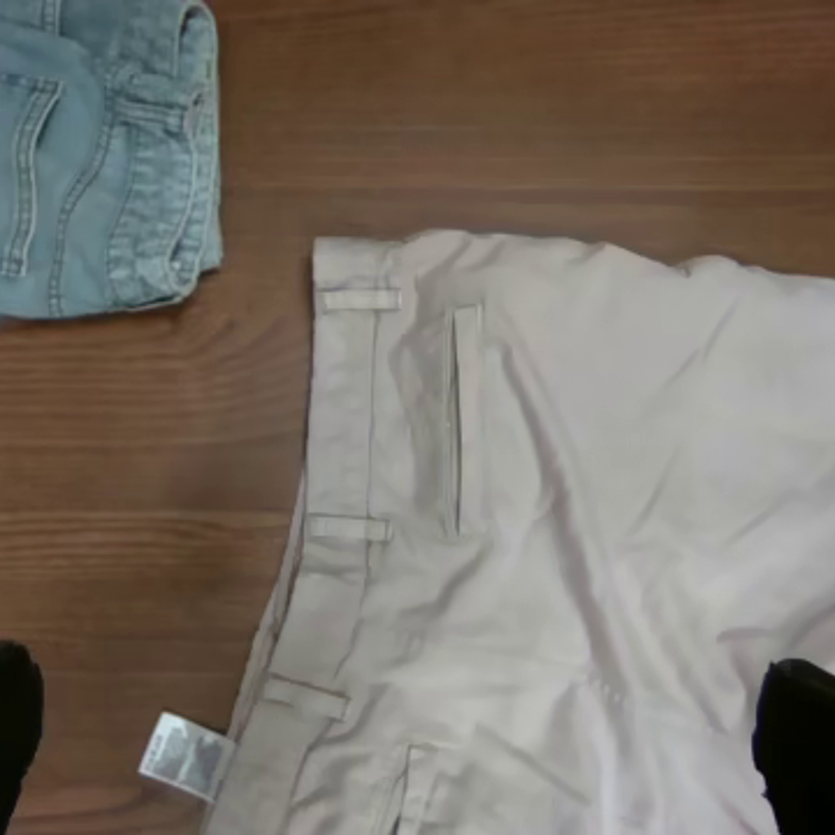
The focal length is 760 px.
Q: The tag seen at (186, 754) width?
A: 1.8 in or so.
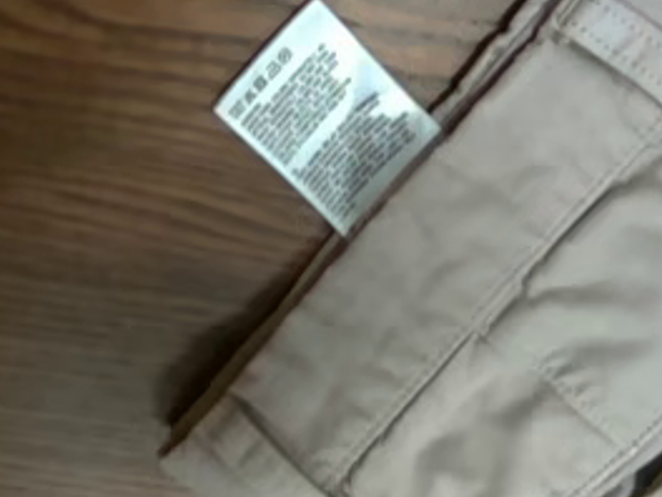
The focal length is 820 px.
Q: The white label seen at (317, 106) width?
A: 1.8 in or so.
